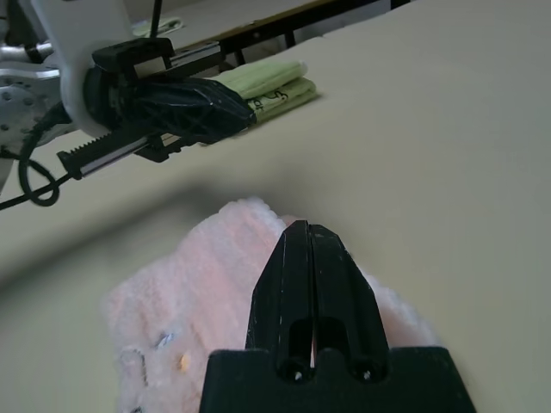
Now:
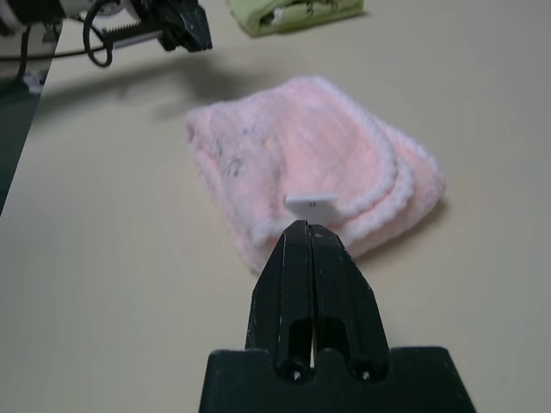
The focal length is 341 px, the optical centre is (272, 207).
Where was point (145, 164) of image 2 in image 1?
[66, 367]
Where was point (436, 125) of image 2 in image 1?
[429, 238]
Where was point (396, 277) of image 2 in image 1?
out of view
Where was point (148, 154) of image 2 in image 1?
[72, 347]
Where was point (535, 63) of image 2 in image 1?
[520, 125]
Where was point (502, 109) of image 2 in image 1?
[504, 198]
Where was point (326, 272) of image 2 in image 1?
on the gripper
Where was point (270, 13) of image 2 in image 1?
hidden
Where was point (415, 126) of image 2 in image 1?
[403, 244]
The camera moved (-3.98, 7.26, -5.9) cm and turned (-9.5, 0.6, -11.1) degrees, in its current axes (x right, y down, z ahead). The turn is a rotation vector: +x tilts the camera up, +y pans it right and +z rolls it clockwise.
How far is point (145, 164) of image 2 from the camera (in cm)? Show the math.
Same point in image 1: (66, 367)
Lens distortion: small
Corrected for the turn = (66, 367) rotated by (9.5, -0.6, 11.1) degrees = (51, 264)
Parallax in y = 264 - 164 = 100 px
Pixels from centre = 264 - 207 = 57 px
Depth = (focal length * move down - pixels from centre * move ahead) / parallax = (341 * 7.26 - 57 * (-5.9)) / 100 = (2475.66 - (-336.3)) / 100 = 2811.96 / 100 = 28.1 cm
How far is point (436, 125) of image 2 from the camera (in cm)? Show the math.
Same point in image 1: (429, 238)
Lens distortion: small
Corrected for the turn = (429, 238) rotated by (9.5, -0.6, 11.1) degrees = (420, 211)
Parallax in y = 211 - 125 = 86 px
Pixels from centre = 211 - 207 = 4 px
Depth = (focal length * move down - pixels from centre * move ahead) / parallax = (341 * 7.26 - 4 * (-5.9)) / 86 = (2475.66 - (-23.6)) / 86 = 2499.26 / 86 = 29.1 cm
